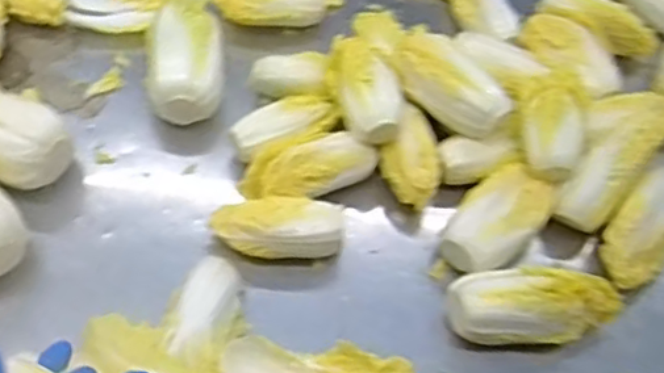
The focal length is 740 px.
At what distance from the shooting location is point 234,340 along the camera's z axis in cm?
57.9

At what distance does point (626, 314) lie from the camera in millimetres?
663

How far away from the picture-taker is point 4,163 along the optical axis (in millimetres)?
621

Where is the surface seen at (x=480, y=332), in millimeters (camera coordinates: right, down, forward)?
(107, 109, 603)

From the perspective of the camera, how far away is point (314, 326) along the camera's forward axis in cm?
62.8

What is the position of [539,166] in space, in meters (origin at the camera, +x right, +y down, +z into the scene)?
(0.170, -0.019, 0.676)

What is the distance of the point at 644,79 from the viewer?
81.3 cm

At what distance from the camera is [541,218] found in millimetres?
664

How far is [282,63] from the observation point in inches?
28.99

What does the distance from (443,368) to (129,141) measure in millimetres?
349

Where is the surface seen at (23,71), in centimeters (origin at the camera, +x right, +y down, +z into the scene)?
(-33.5, -12.5, 75.0)

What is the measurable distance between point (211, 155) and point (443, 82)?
0.227 m

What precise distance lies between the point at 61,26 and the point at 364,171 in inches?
14.81

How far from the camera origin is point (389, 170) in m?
0.687

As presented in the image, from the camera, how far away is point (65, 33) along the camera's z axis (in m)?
0.782
